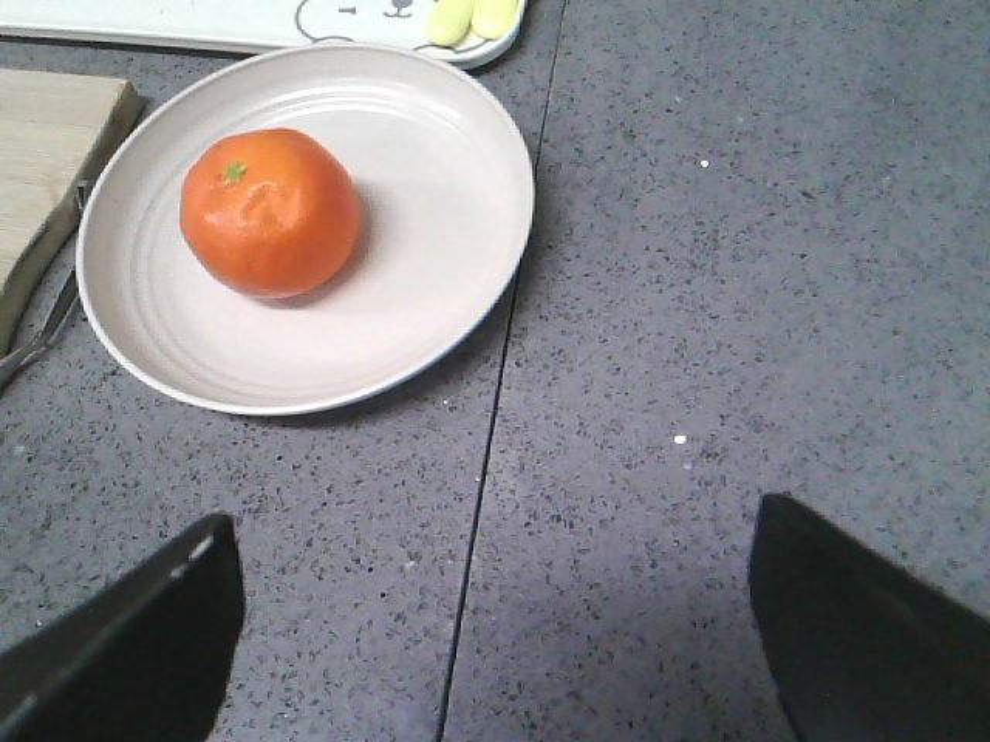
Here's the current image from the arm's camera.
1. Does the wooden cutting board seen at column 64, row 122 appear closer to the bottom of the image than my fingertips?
no
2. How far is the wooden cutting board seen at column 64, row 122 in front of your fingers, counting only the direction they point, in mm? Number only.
309
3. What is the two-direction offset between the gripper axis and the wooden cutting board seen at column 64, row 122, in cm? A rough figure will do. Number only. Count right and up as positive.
-22, 4
